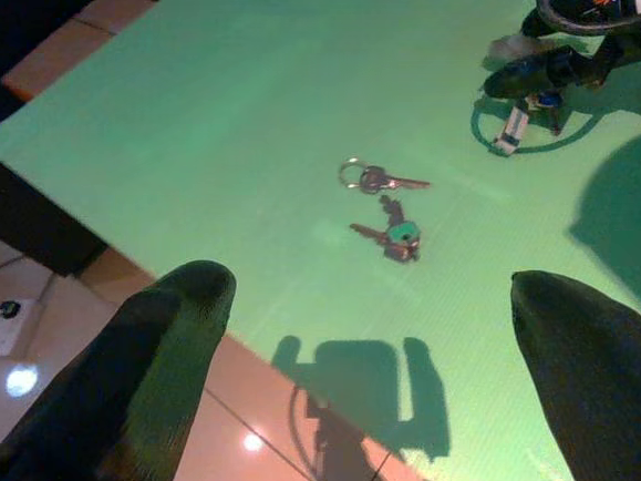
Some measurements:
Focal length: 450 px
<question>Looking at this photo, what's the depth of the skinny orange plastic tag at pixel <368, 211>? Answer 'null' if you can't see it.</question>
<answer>null</answer>
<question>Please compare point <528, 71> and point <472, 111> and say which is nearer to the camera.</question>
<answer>Point <528, 71></answer>
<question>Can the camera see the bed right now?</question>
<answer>No</answer>
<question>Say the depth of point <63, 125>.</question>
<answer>~17.3 inches</answer>
